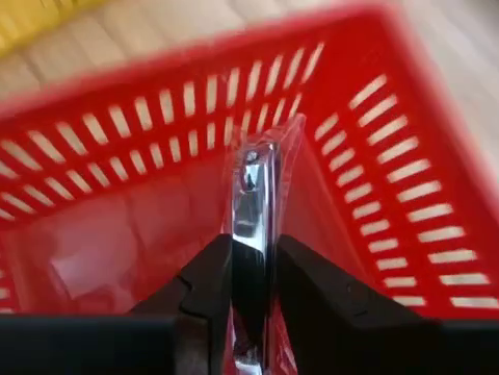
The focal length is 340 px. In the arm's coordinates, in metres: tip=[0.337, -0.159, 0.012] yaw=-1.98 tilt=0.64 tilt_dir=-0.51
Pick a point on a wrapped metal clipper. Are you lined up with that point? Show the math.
Wrapped metal clipper: pixel (252, 213)
Going straight down, the gripper lands at: (260, 247)
Gap right in the picture ~ -0.004 m
Gap up in the picture ~ 0.009 m
Picture right, in the arm's axes = (cos(yaw), sin(yaw)) = (cos(-1.98), sin(-1.98)) = (-0.398, -0.917)
Picture up, in the arm's axes = (-sin(yaw), cos(yaw)) = (0.917, -0.398)
Move = gap right * picture right + gap up * picture up = -0.004 * (-0.398, -0.917) + 0.009 * (0.917, -0.398) = (0.010, 0.000) m
New position = tip + move = (0.337, -0.159) + (0.010, 0.000) = (0.347, -0.159) m
Distance to move = sqrt(0.010**2 + 0.000**2) = 0.010 m
Lined up (within 0.02 m)? 0.010 < 0.02, so yes
